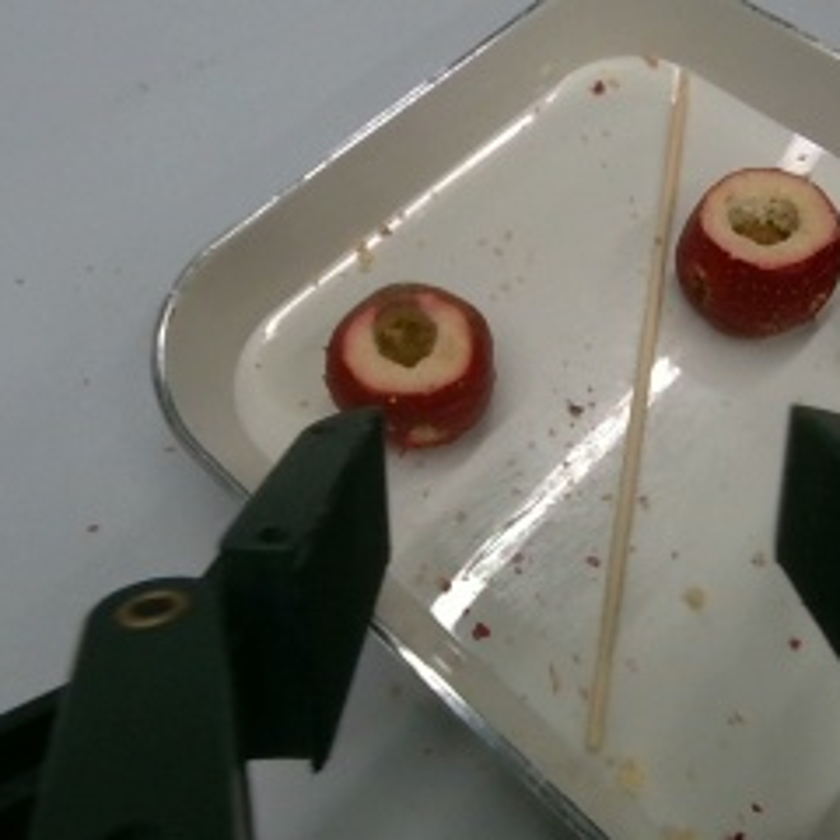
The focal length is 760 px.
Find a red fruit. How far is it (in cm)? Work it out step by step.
Location: (407, 358)
Endpoints: (327, 365), (491, 365)
Apparent size = 491 - 327 = 164 px
Real size: about 2.7 cm
Distance = focal length * real size / apparent size = 760 * 2.7 / 164 = 12.5 cm
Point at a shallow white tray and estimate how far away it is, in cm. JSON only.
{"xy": [484, 197], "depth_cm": 16.4}
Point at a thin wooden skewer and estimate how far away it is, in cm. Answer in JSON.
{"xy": [624, 505], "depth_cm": 13.4}
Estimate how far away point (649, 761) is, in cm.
11.6
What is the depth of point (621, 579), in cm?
12.8
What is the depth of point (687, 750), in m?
0.117
